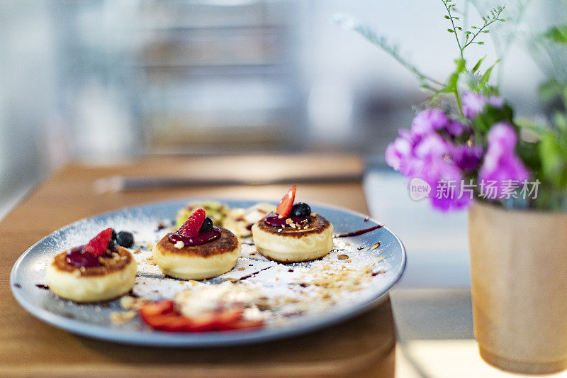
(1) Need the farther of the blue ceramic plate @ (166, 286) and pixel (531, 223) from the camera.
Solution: The blue ceramic plate @ (166, 286)
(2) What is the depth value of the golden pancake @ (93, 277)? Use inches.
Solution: 20.5 in
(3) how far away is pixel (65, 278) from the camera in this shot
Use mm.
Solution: 518 mm
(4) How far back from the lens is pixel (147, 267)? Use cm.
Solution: 59.4 cm
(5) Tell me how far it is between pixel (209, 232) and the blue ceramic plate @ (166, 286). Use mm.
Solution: 67 mm
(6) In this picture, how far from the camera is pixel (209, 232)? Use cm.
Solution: 60.6 cm
